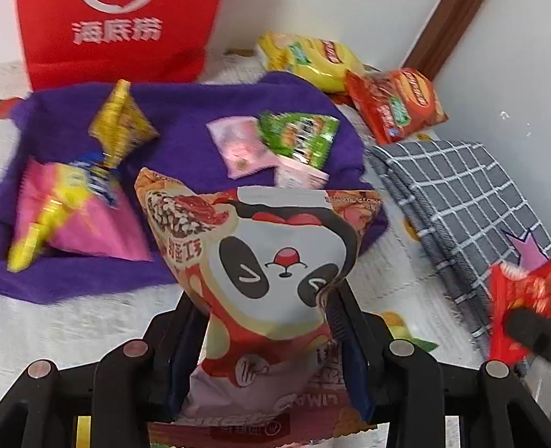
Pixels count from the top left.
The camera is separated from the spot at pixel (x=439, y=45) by 55.7 cm.
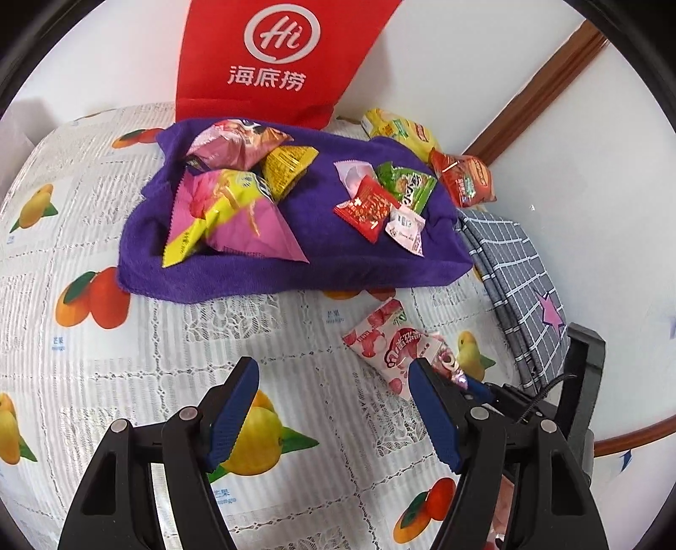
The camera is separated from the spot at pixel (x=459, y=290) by 31.1 cm.
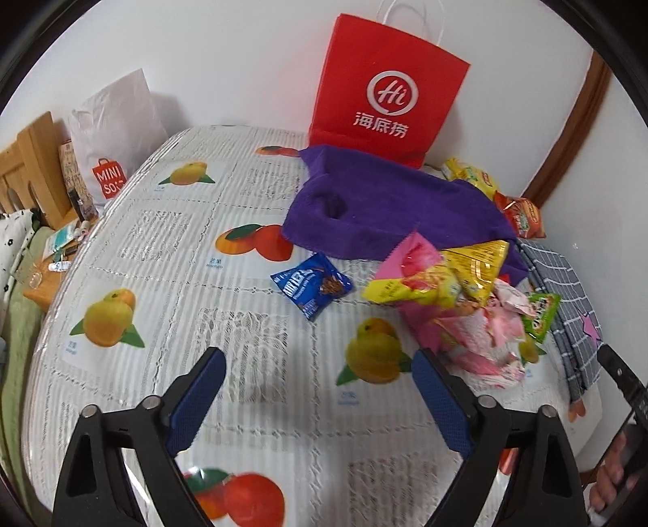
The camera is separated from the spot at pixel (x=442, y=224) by 35.3 cm.
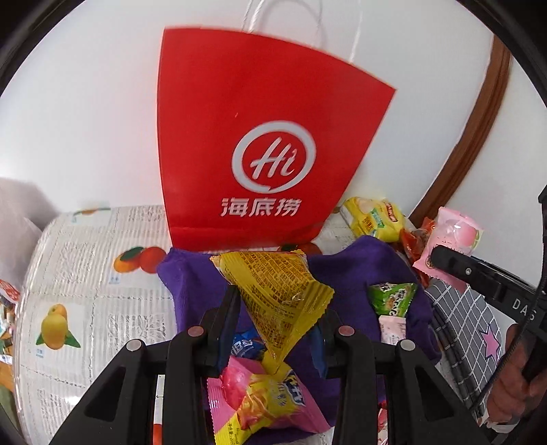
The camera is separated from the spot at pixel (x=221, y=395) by 14.3 cm.
